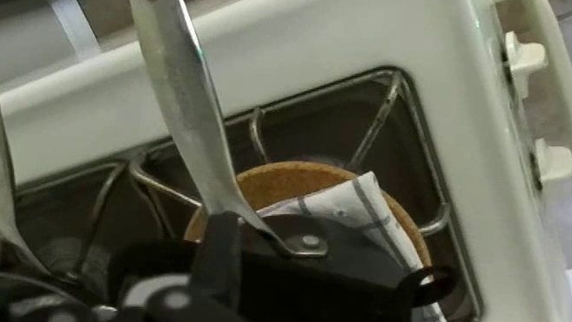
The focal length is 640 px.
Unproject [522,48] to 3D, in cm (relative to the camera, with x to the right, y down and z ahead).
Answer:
(17.5, -8.3, 47.3)

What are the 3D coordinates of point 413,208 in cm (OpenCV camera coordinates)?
(9.1, 3.4, 45.5)

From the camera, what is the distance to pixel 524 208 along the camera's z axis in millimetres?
437

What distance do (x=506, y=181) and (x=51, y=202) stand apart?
357 millimetres

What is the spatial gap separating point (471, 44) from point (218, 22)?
0.546 ft

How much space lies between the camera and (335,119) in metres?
0.45

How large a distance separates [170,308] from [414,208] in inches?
14.22

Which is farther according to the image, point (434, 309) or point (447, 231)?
point (447, 231)

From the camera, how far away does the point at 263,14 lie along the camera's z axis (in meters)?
0.42

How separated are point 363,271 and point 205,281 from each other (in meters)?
0.25

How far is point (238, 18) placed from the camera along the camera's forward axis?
1.405 ft

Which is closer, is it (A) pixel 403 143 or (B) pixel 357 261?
(B) pixel 357 261

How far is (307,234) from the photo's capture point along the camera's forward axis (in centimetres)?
36.8

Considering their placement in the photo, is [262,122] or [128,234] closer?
[262,122]

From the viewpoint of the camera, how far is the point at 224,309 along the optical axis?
11.1 cm

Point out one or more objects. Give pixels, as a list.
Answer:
- pot [285, 253]

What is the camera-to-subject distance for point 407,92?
1.391ft

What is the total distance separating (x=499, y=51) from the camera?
1.516ft
